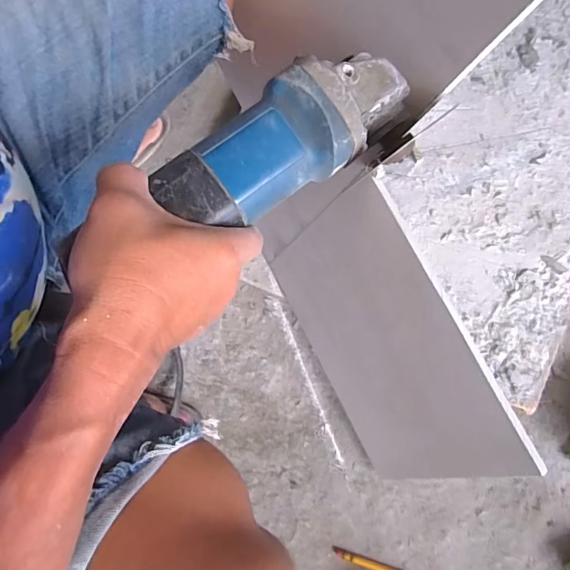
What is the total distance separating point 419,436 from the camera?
0.43 m

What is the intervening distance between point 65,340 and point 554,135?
606 millimetres

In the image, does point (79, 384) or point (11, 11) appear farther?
point (11, 11)

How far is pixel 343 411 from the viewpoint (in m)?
0.54

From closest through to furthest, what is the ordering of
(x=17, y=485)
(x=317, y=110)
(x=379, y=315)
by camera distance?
(x=17, y=485), (x=317, y=110), (x=379, y=315)

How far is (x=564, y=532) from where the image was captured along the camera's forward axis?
49.7cm

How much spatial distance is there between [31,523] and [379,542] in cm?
41.9

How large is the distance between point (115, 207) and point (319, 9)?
27.1cm

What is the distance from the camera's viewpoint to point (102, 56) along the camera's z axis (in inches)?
13.74

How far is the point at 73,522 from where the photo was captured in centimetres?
22.5

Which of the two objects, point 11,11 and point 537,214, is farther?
point 537,214

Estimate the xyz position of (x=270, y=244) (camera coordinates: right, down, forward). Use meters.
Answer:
(-0.016, -0.050, 0.539)

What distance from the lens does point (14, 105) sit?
1.156 feet

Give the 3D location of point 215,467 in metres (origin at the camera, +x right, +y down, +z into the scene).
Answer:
(-0.044, 0.119, 0.297)

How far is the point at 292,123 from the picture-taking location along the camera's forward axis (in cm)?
28.9

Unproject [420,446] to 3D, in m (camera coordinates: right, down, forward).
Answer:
(0.135, 0.159, 0.437)

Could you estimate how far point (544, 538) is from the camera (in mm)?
499

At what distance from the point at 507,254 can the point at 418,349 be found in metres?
0.22

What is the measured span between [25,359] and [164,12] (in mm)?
278

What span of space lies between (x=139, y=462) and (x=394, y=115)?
10.95 inches

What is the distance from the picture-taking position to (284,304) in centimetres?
57.4

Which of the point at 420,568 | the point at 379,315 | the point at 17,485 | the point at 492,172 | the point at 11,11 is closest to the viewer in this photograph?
the point at 17,485

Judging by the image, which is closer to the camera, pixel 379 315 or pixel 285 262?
pixel 379 315
